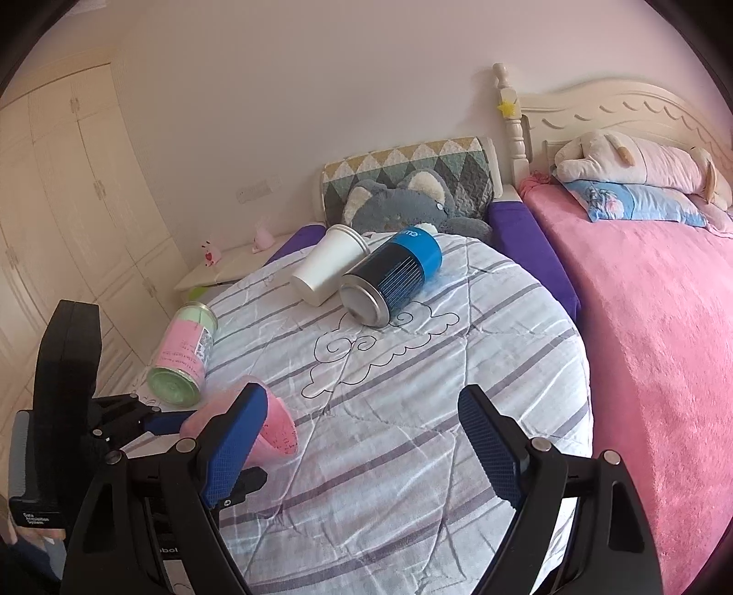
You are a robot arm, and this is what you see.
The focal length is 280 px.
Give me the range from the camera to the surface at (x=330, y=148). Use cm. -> Around 113.6 cm
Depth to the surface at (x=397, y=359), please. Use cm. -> Around 24.7 cm
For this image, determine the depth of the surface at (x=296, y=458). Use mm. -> Around 192 mm
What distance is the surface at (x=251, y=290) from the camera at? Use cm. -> Around 45.5 cm
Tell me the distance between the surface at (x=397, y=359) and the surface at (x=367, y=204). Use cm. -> Around 81.5 cm
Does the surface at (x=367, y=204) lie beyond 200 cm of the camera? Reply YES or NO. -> NO
